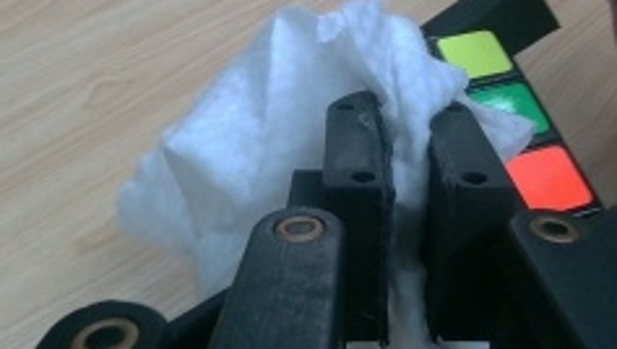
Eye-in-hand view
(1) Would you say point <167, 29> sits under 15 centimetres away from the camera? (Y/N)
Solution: N.
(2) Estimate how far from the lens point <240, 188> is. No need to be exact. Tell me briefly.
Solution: The depth is 10 centimetres.
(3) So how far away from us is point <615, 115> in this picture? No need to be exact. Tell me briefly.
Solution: Maybe 22 centimetres.
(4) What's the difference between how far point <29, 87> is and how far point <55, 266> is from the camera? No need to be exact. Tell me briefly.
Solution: Just about 4 centimetres.
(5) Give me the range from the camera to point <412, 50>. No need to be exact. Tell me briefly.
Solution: About 9 centimetres from the camera.
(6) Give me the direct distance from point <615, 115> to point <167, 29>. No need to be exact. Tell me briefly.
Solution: approx 19 centimetres
